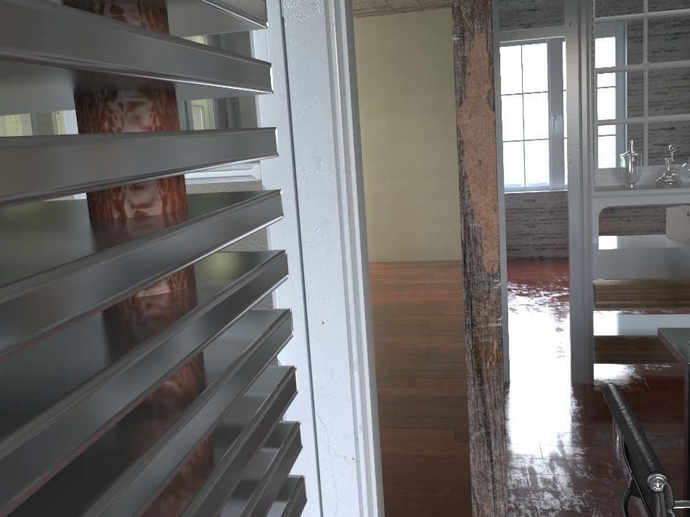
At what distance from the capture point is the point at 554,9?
12.1ft

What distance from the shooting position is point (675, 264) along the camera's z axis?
3830 mm

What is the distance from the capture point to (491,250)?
45.3 inches

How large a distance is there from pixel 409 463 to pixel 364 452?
1.80 metres

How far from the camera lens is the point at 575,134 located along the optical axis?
3780 mm

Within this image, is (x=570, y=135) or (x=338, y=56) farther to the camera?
(x=570, y=135)

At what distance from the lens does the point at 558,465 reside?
3.17 meters

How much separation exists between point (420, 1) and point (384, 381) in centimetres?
438

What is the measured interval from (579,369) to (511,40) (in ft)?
6.83

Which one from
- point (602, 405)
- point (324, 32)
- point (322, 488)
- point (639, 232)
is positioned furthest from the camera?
point (639, 232)

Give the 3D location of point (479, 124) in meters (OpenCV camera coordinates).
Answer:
(0.24, -0.23, 1.11)

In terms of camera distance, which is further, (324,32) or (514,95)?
(514,95)

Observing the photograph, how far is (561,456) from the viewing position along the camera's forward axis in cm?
324

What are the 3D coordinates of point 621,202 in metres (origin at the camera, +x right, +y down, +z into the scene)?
(1.73, -0.35, 3.99)

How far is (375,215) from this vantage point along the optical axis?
7.97m

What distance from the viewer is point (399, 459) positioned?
10.9 ft

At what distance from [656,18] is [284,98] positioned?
338 centimetres

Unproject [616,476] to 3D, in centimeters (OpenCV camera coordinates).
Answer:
(126, 101, 304)

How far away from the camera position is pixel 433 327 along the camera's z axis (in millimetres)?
5364

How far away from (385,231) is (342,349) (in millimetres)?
6497

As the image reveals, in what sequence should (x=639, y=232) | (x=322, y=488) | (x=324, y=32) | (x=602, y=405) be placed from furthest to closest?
(x=639, y=232)
(x=602, y=405)
(x=322, y=488)
(x=324, y=32)

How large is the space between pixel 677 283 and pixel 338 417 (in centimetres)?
309

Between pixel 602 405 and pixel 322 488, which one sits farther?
pixel 602 405
